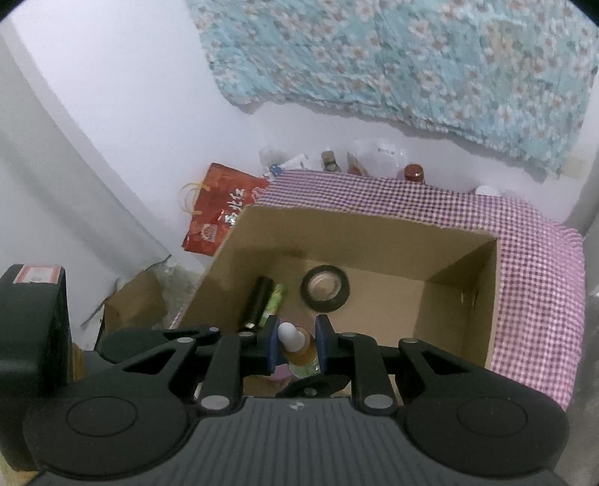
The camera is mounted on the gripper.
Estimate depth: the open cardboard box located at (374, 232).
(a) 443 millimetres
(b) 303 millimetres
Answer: (b)
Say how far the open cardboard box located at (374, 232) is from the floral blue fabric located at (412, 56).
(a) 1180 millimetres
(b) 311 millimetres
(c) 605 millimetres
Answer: (c)
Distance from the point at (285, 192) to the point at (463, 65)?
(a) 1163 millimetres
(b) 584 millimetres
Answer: (b)
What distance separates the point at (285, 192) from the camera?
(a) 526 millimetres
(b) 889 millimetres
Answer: (a)
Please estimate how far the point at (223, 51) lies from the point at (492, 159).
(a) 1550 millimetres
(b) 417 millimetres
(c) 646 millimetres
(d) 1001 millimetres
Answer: (d)
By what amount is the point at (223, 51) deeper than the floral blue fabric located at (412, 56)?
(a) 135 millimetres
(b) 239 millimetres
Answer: (b)
